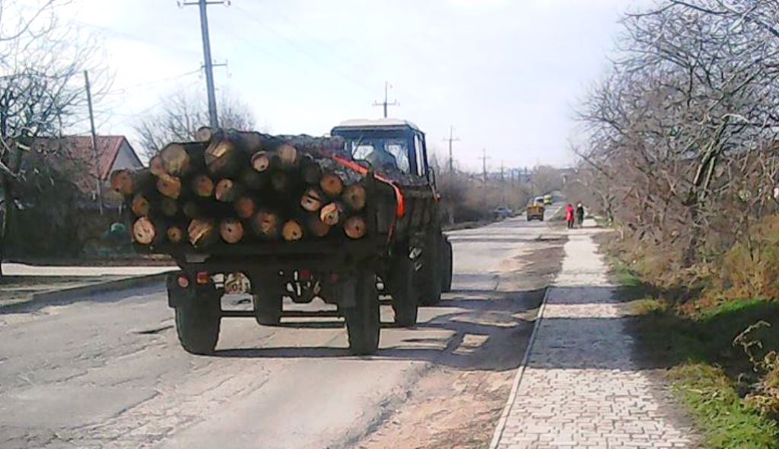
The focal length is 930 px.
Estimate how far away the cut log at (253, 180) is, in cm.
1005.5
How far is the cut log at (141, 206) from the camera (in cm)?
1032.8
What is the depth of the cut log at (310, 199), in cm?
1007.0
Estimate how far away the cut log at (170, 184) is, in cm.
1015.6
